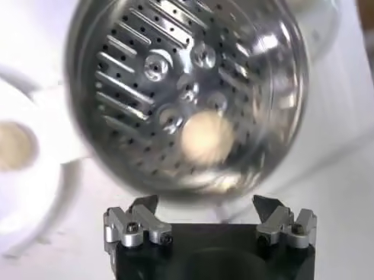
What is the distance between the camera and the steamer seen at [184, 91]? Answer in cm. 38.3cm
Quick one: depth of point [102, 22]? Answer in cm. 32.9cm
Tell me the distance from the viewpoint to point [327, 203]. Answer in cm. 61.2cm
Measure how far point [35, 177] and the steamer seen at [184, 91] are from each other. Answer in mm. 304mm
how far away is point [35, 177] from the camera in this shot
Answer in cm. 44.3cm
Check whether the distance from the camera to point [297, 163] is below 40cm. no
